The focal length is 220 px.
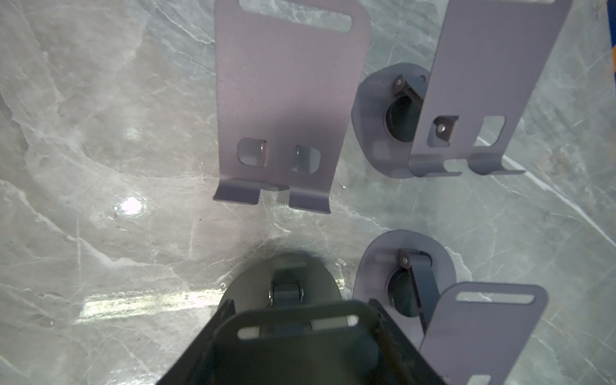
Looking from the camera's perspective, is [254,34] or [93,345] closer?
[254,34]

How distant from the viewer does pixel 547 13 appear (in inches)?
3.77

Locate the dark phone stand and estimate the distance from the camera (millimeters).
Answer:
[283,277], 151 millimeters

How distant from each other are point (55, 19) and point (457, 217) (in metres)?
0.323

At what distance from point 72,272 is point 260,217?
12.3cm

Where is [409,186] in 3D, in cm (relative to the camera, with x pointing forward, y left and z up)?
(17.3, -8.7, 0.1)

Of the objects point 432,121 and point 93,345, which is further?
point 93,345

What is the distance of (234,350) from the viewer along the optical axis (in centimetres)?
6.7

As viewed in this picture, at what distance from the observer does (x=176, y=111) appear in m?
0.152

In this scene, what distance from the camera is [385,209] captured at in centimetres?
17.0

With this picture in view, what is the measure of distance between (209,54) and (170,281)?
0.498ft

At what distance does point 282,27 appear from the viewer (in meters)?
0.084

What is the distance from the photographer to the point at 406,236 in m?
0.171

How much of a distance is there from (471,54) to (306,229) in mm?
130

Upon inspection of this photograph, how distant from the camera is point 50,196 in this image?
13.9cm

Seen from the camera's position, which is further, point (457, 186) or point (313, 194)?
point (457, 186)

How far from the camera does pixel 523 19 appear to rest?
0.315 feet

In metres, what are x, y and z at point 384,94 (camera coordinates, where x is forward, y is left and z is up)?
(0.173, -0.067, 0.070)
